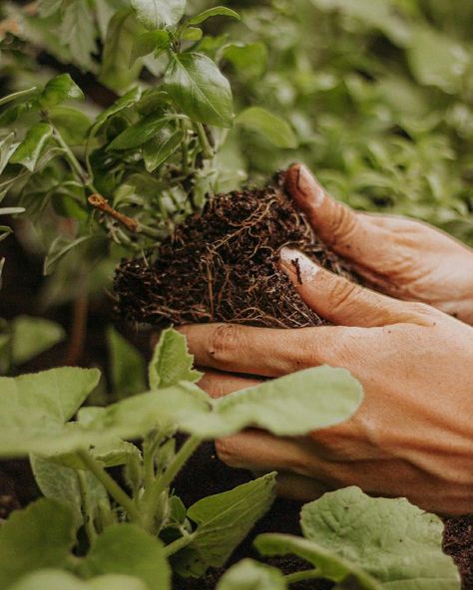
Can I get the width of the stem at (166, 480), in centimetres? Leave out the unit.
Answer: 0.5
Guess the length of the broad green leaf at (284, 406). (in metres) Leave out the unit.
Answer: 0.060
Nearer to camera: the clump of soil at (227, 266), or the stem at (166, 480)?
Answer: stem
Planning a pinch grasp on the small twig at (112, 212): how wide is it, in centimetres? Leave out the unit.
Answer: 0.4
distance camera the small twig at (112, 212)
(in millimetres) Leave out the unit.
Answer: 446
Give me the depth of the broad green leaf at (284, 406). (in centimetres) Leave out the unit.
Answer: 32.4
